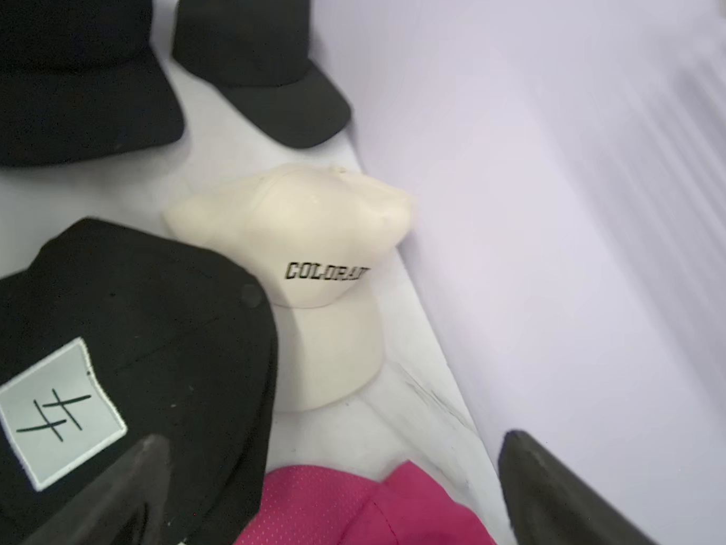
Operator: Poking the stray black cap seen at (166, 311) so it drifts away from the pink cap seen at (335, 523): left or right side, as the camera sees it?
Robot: right
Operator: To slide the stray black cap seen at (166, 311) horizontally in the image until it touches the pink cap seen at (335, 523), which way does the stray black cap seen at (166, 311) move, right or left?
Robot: right
